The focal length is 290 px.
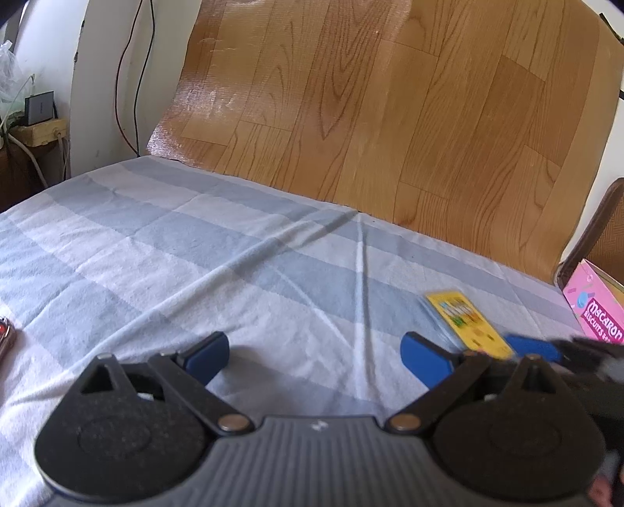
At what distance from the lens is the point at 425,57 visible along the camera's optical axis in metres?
0.310

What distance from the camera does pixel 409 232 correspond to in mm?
370

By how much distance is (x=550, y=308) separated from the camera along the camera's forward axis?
11.76 inches

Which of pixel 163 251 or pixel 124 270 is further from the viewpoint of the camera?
pixel 163 251

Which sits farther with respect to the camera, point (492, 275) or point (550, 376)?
point (492, 275)

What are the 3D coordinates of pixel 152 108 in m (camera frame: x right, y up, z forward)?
(-0.309, 0.295, 0.414)

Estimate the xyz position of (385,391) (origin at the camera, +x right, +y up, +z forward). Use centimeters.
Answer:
(3.7, -7.0, 15.0)

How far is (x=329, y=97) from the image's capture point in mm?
376

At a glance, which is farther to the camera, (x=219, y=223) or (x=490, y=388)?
(x=219, y=223)

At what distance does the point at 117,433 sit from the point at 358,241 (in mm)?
271

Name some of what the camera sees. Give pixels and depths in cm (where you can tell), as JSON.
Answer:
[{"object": "small wooden stand", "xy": [43, 131]}, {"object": "wood-pattern sheet", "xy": [390, 117], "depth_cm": 37.3}, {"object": "pink macaron biscuit box", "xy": [596, 311]}]

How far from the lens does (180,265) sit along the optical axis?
0.193m

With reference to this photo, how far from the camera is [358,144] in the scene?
400 mm

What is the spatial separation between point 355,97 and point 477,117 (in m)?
0.183

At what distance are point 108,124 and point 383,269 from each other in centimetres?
56.2

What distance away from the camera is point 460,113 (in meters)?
0.342

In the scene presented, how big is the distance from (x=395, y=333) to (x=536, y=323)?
0.200m

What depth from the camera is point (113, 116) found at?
40.3 cm
